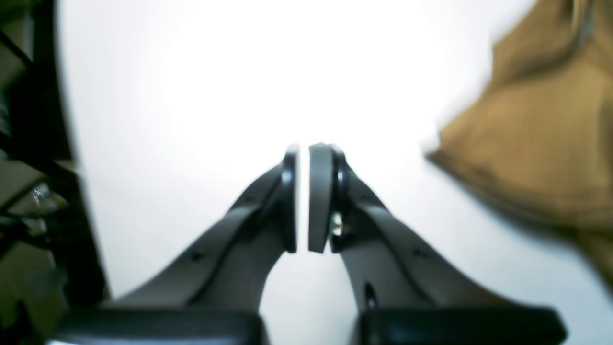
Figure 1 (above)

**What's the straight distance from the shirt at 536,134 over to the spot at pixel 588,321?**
0.125 metres.

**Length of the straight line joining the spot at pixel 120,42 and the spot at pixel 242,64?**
0.180 metres.

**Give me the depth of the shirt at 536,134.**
0.165 metres.

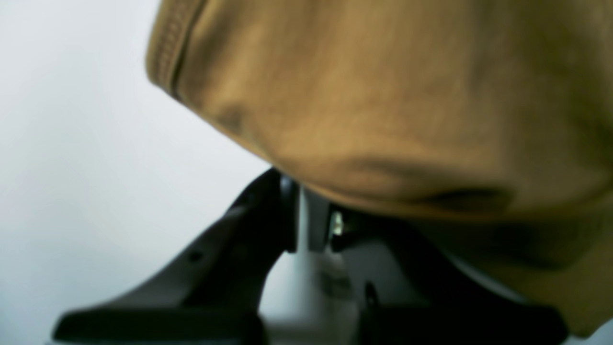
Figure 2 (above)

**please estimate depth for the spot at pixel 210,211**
0.117 metres.

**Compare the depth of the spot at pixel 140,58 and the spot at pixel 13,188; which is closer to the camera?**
The spot at pixel 140,58.

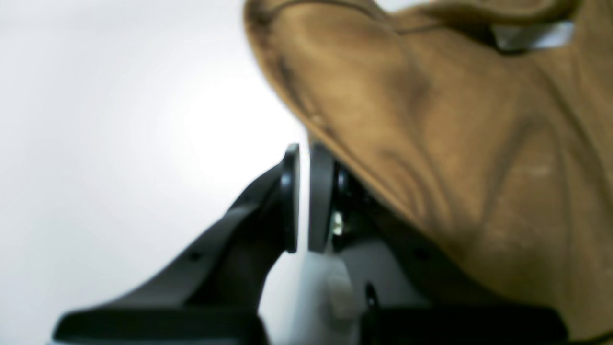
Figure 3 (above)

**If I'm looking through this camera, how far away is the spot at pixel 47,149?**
0.157 metres.

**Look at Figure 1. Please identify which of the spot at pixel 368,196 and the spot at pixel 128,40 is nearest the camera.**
The spot at pixel 368,196.

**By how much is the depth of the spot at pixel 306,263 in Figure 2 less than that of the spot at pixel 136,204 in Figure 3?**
0.036 metres.

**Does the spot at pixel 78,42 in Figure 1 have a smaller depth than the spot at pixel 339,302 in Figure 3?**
No.

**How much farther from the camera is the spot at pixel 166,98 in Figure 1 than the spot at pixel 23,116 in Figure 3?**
0.125 metres.

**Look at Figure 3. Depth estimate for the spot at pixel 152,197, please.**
0.148 metres.

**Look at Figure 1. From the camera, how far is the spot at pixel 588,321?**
0.162 metres.

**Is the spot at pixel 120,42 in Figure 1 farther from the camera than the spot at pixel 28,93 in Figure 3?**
Yes.

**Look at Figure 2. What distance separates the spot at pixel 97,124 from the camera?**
0.118 metres.

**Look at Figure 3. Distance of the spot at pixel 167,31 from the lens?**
0.156 metres.

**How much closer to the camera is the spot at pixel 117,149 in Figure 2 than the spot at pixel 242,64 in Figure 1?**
0.132 metres.

